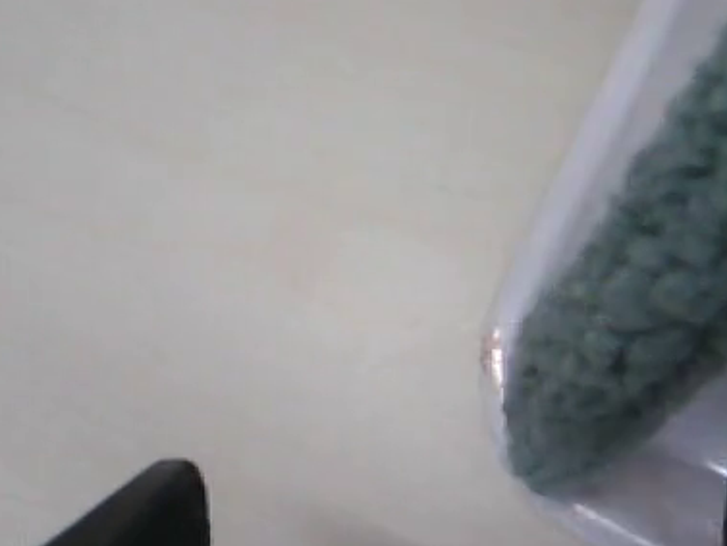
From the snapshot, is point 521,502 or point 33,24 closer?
point 521,502

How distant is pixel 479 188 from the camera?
0.189m

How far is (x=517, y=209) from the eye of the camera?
184mm

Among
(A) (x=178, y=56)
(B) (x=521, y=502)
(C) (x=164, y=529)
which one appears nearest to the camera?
(C) (x=164, y=529)

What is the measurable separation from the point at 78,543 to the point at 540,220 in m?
0.113

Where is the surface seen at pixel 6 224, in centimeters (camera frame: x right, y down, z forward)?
(-8.3, -1.1, 23.1)

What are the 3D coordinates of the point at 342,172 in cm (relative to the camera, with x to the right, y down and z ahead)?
(-0.4, -2.1, 20.1)

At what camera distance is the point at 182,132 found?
22.0 cm

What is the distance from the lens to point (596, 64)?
186 millimetres

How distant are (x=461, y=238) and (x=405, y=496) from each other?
0.168ft

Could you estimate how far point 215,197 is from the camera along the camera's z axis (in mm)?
211

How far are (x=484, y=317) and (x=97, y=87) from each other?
113 mm

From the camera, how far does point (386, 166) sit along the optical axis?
198mm

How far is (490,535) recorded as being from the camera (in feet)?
0.554

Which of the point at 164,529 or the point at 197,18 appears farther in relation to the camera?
the point at 197,18

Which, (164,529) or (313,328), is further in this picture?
(313,328)

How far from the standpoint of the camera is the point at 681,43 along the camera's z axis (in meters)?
0.181

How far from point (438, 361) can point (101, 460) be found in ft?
0.249

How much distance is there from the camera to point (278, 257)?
201mm

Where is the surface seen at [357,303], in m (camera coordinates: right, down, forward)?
(-0.001, 0.006, 0.192)

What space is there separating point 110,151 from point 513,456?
121 millimetres

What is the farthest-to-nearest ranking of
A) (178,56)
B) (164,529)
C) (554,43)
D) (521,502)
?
(178,56)
(554,43)
(521,502)
(164,529)
